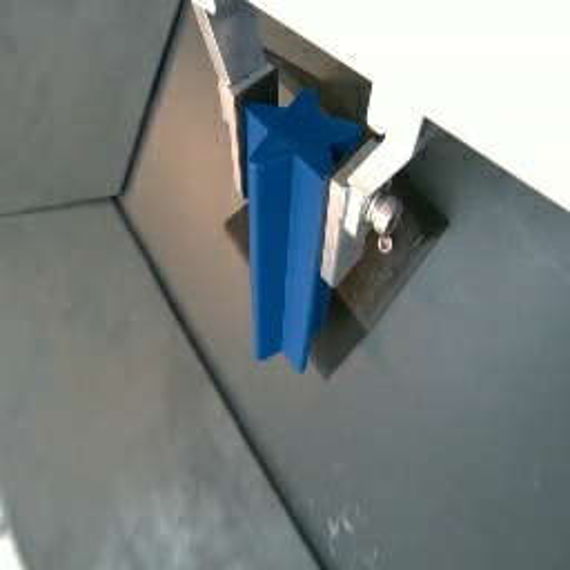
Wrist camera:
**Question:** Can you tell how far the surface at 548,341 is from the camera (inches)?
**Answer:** It's about 7.7 inches away.

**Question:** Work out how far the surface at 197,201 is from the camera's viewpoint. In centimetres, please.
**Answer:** Close to 33.8 centimetres.

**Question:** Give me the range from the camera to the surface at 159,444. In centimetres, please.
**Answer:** Roughly 32.9 centimetres from the viewpoint.

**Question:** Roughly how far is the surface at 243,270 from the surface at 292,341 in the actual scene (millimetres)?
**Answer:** Best guess: 163 millimetres.

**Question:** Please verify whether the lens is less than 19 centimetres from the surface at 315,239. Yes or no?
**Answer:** yes

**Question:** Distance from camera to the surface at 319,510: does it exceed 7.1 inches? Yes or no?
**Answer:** yes

